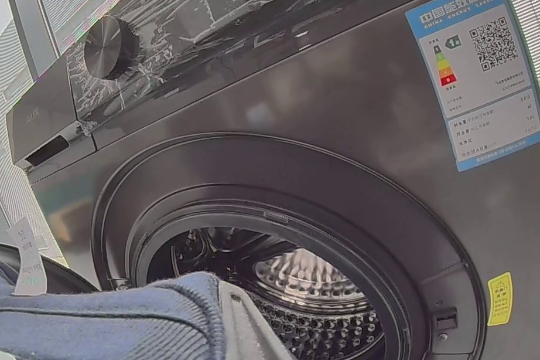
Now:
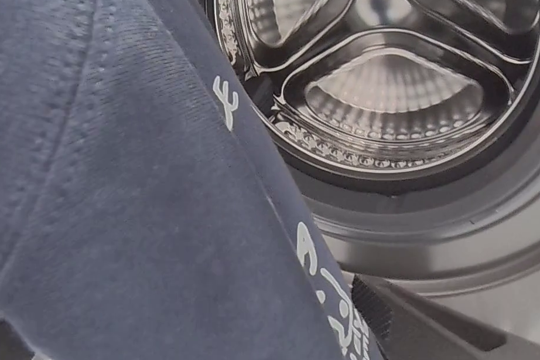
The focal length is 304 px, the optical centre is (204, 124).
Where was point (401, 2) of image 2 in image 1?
hidden
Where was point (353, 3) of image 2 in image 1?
hidden
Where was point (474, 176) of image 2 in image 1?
out of view
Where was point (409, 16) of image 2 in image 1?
hidden
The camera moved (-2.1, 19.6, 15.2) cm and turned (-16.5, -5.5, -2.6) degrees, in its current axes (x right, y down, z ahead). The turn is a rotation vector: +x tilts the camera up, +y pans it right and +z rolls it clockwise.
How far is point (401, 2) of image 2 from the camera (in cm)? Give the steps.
In image 1: hidden, so can't triangulate
Depth by eye ≈ 36.3 cm
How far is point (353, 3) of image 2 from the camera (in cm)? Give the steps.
In image 1: hidden, so can't triangulate
Depth by eye ≈ 40.5 cm
